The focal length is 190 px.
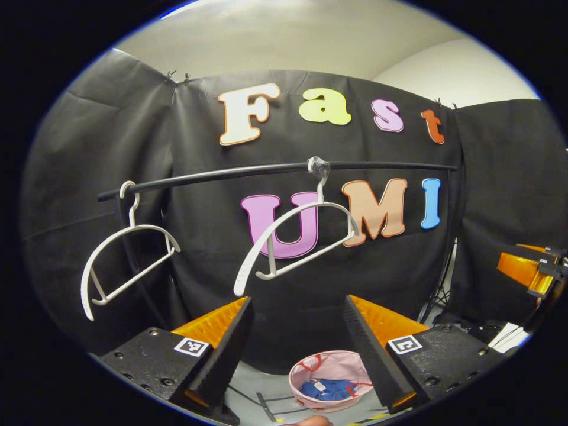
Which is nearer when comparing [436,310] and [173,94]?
[173,94]

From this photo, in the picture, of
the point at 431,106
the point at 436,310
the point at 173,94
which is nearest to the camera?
the point at 173,94

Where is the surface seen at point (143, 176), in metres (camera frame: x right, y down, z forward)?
(-0.485, -0.143, 0.508)

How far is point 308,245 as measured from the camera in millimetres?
680

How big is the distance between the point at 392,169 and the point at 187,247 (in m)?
0.888

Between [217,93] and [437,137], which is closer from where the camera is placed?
[217,93]

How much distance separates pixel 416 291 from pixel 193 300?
1096 millimetres

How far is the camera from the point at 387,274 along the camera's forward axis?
720mm

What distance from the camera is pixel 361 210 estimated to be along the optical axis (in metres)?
0.681

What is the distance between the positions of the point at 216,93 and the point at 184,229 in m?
0.609

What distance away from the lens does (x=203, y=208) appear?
0.619 metres

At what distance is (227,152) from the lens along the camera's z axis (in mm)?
612

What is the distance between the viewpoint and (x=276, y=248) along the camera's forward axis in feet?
2.184

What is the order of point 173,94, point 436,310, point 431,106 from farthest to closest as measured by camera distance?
point 436,310 → point 431,106 → point 173,94

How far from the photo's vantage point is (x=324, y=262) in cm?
69.3

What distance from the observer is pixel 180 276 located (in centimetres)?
62.1

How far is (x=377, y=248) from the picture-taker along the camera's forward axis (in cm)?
71.5

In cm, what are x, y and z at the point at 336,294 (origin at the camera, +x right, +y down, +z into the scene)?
(21.9, 39.8, 71.6)

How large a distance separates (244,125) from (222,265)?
1.907 feet

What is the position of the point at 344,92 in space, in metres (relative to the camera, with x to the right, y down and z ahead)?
(0.251, -0.602, 0.640)

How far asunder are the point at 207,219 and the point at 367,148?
0.683 m

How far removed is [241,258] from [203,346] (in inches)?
24.16
